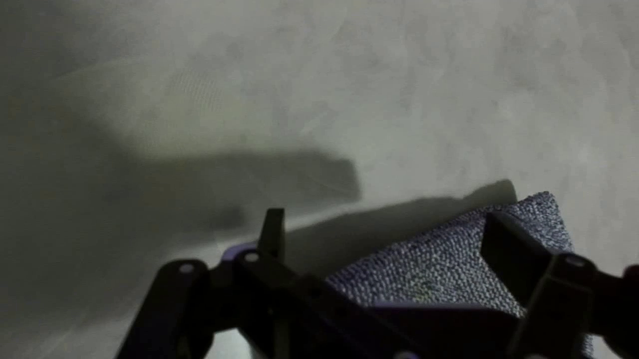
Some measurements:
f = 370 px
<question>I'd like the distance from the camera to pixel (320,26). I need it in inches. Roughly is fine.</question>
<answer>8 inches</answer>
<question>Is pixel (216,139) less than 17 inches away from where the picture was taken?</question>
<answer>yes</answer>
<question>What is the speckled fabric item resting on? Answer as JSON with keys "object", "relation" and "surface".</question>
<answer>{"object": "speckled fabric item", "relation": "on", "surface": "grey surface"}</answer>
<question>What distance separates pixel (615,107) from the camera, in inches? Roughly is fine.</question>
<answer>14 inches</answer>
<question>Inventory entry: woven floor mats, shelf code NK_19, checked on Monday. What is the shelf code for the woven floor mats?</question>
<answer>The shelf code for the woven floor mats is NK_19.</answer>
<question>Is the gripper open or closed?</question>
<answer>It is open.</answer>
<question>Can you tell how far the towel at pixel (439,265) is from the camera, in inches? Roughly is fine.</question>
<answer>7 inches</answer>
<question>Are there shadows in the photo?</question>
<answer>Yes, there are dark shadows on the grey surface.</answer>
